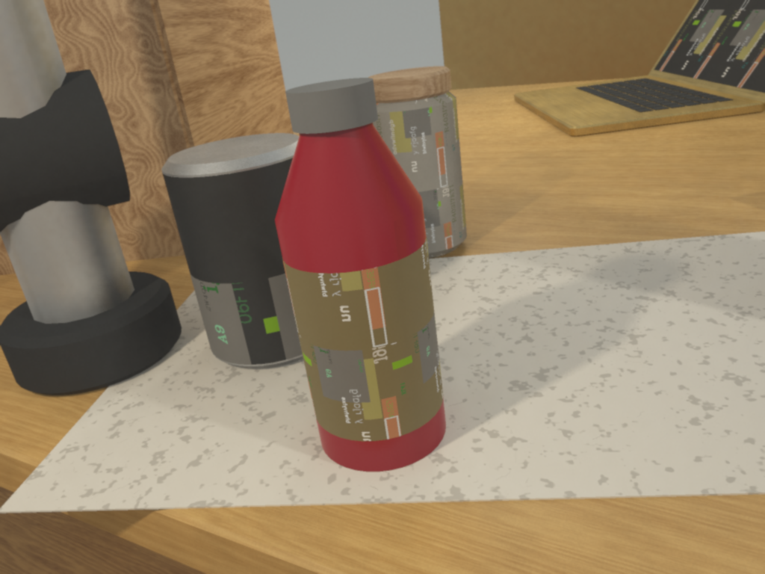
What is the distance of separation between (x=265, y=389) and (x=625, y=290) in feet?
0.69

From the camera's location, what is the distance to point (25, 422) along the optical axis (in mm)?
313

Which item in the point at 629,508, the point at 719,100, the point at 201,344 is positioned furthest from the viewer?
the point at 719,100

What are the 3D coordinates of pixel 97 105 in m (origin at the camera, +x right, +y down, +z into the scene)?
(-0.139, -0.088, 0.304)

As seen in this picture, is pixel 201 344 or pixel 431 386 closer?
pixel 431 386

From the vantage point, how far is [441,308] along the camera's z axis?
0.37 m

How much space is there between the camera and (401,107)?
397 millimetres

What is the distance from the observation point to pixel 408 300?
0.22 metres

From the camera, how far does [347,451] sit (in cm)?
24.4

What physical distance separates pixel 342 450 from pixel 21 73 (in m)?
0.22

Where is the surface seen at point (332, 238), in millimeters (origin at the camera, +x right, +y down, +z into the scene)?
(-17, -16, 206)

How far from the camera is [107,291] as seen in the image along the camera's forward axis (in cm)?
33.7

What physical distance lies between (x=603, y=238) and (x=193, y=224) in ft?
0.92

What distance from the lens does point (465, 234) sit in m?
0.45

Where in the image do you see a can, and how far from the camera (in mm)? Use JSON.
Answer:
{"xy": [237, 244], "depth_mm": 297}

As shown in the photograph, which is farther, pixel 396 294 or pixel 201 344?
pixel 201 344

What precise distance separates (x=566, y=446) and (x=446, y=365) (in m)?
0.08

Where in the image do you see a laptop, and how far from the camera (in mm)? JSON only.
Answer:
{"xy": [680, 81], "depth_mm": 915}

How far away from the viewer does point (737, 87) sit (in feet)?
2.55
